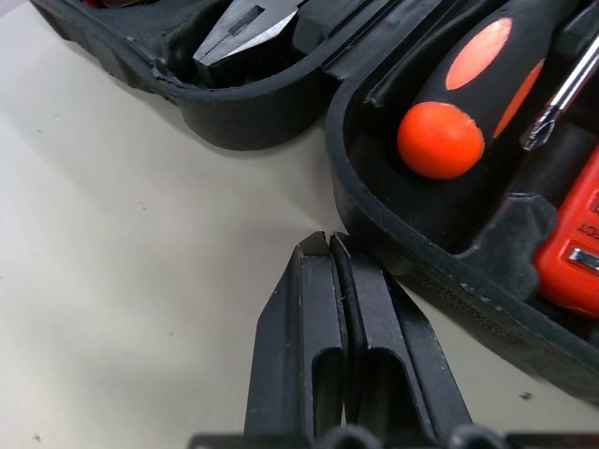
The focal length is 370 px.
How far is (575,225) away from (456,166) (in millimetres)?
28

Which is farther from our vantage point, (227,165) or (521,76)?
(227,165)

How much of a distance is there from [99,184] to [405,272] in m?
0.100

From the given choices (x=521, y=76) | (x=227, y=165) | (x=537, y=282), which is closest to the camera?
(x=537, y=282)

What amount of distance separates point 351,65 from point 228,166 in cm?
4.7

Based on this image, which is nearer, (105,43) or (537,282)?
(537,282)

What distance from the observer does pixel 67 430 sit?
0.090 m

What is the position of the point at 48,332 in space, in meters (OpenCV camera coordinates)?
(-0.069, 0.030, 0.101)

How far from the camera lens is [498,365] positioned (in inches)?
3.38

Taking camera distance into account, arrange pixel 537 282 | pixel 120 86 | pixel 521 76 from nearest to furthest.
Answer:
1. pixel 537 282
2. pixel 521 76
3. pixel 120 86

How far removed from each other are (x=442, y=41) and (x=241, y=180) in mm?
71

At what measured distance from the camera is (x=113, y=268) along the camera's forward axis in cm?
10.6

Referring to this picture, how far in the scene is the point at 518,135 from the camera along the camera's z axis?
102 millimetres

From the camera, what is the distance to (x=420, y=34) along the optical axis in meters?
0.103

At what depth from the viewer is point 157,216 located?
4.39 inches

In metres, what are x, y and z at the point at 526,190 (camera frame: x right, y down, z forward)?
(0.056, -0.008, 0.090)

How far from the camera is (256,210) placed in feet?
0.353

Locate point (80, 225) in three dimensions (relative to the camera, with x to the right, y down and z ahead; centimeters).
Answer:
(-6.8, 0.1, 11.4)

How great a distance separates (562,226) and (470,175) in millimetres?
29

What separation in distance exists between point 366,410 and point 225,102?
7.7 centimetres

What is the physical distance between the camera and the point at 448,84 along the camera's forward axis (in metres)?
0.092

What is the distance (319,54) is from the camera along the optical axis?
0.099m

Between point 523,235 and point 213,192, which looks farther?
point 213,192
